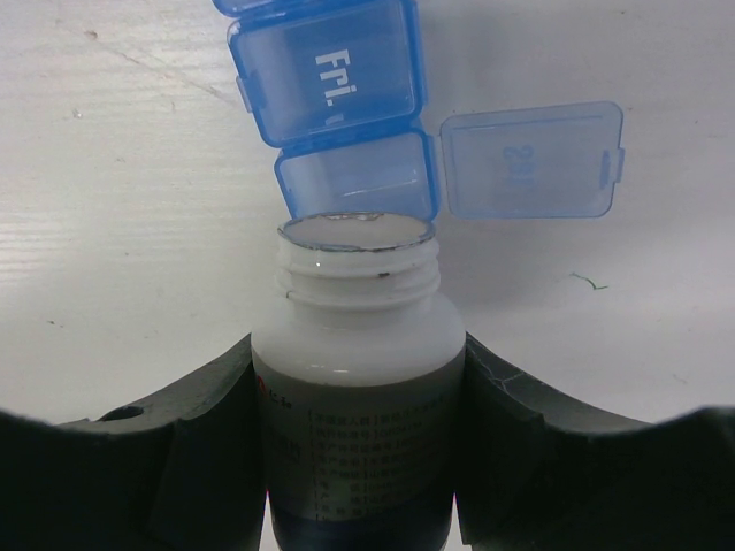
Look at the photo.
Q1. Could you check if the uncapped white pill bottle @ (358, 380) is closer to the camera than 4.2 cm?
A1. no

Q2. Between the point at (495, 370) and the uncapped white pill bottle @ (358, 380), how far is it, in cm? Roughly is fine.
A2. approx. 3 cm

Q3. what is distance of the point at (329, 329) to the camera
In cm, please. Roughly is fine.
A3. approx. 9 cm

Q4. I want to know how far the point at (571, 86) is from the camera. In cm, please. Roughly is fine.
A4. approx. 12 cm

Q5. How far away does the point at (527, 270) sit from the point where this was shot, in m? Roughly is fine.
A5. approx. 0.16 m

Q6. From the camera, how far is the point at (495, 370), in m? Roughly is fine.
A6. approx. 0.10 m

